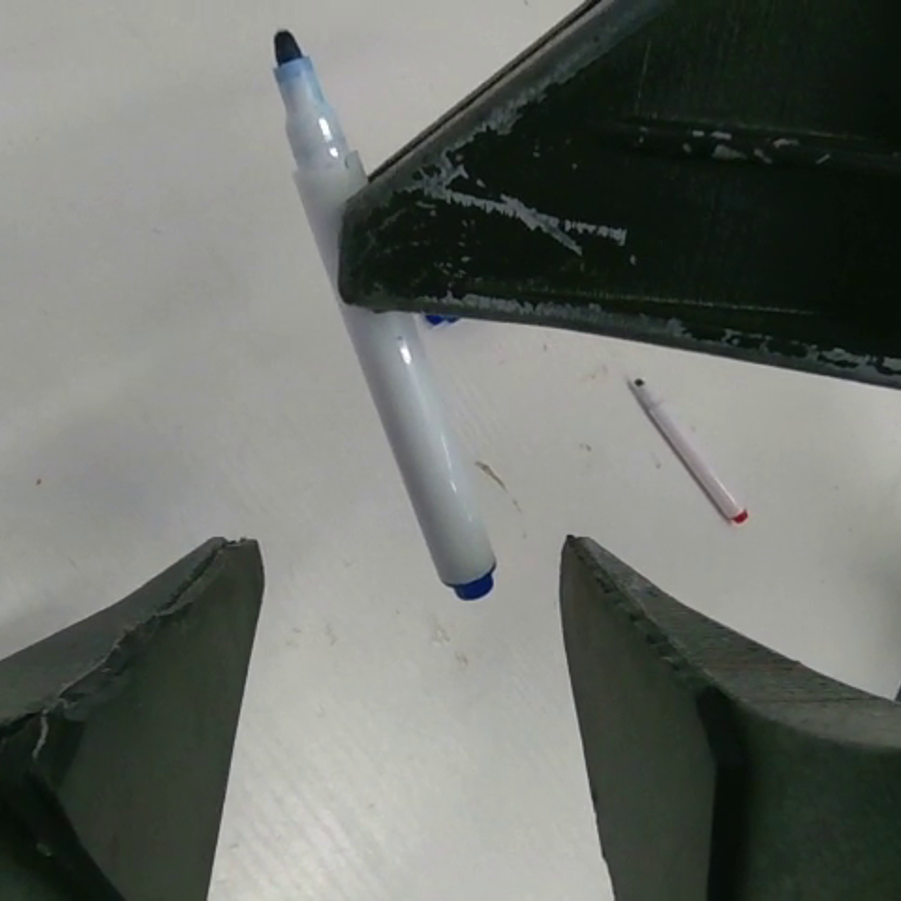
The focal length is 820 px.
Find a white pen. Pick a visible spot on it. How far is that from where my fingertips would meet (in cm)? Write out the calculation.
Where the fingertips would meet: pixel (405, 558), depth ~ 14.9 cm
White pen: pixel (650, 402), depth ~ 37.8 cm
Forward = object depth - fingertip depth = 37.8 - 14.9 = 22.9 cm
Right of the fingertips ~ 11.1 cm
Down from the fingertips ~ -4.4 cm
Distance = sqrt(forward**2 + right**2 + down**2) = sqrt(22.9**2 + 11.1**2 + (-4.4)**2) = 25.8 cm
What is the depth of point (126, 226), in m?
0.267
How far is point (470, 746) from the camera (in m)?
0.282
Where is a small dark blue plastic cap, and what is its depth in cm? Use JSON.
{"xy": [477, 586], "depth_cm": 12.4}
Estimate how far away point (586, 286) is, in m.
0.101
